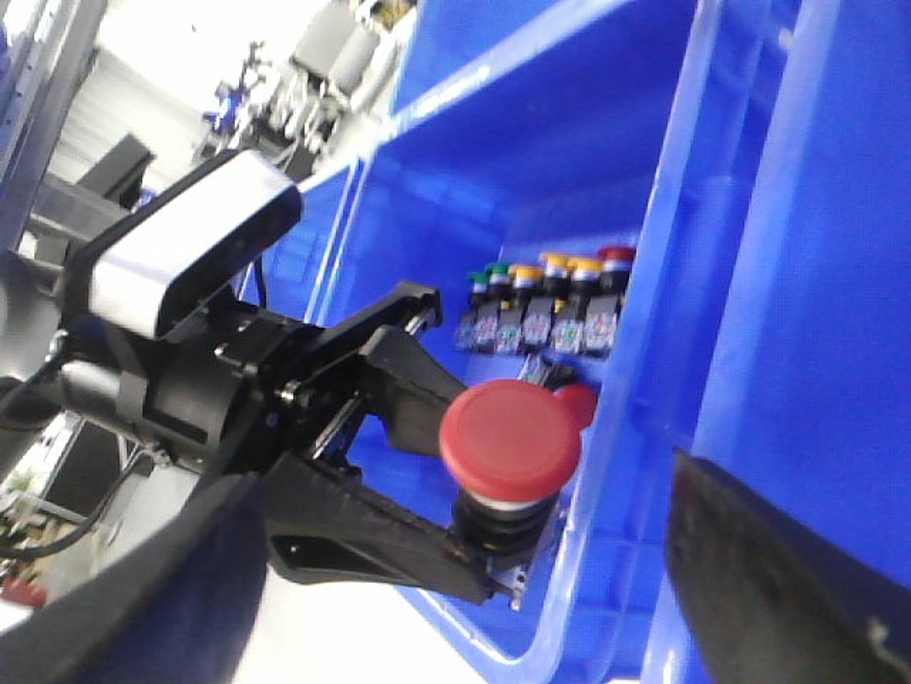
Operator: I'm curious how wide the red button @ x=510, y=445 is.
Robot: Somewhere near 3.7 centimeters.
Operator: In this picture, how far from the camera is the red button @ x=510, y=445?
Robot: It's about 18.6 centimeters away.
